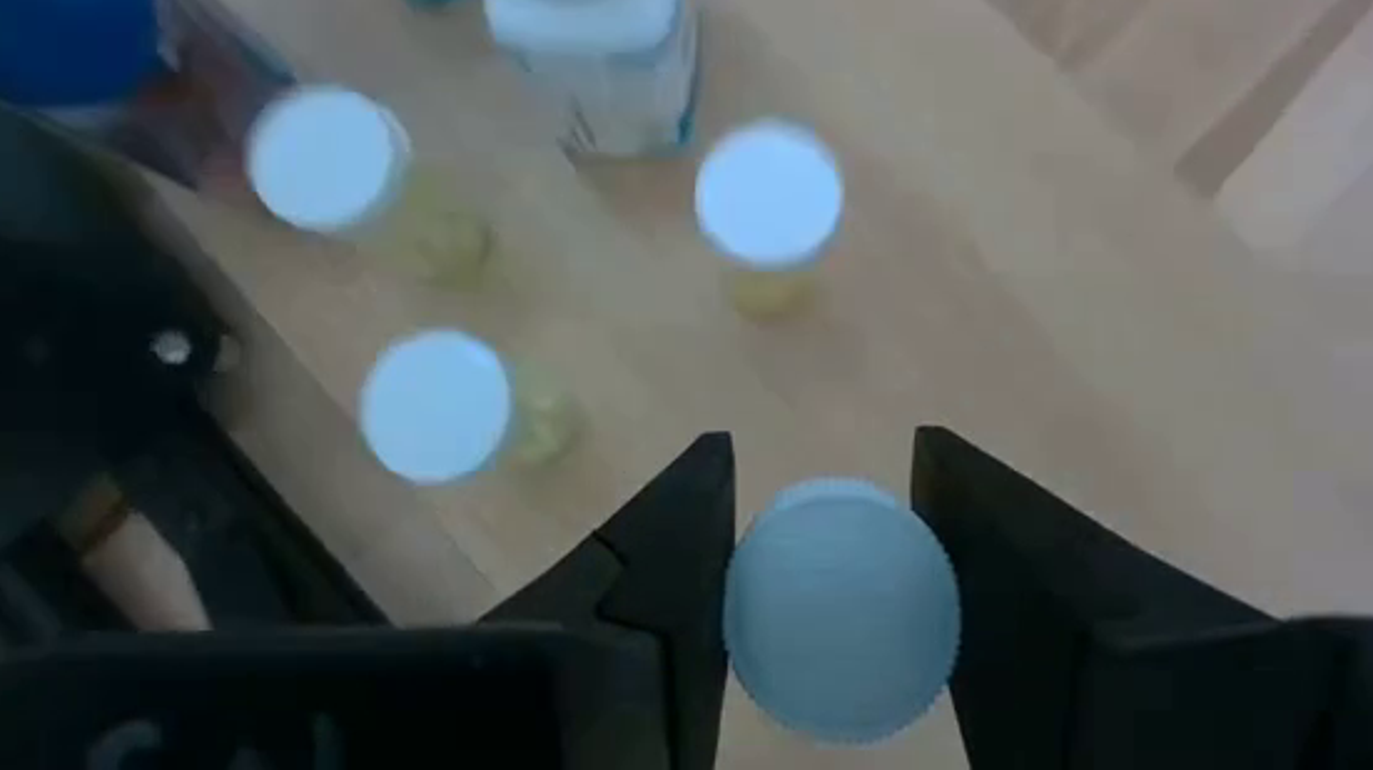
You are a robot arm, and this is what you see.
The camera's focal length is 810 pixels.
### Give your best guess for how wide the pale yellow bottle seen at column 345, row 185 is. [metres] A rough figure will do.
0.02 meters

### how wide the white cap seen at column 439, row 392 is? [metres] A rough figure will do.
0.03 meters

